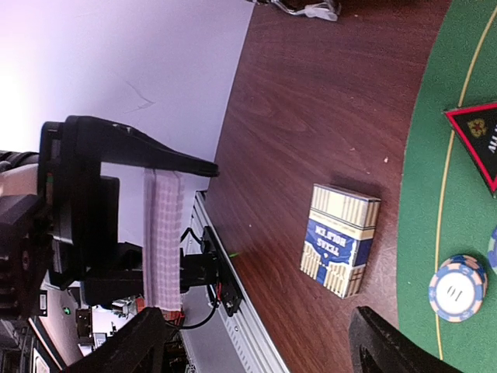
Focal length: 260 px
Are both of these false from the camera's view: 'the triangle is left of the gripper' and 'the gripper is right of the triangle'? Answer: yes
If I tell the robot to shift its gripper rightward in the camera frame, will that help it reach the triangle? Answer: yes
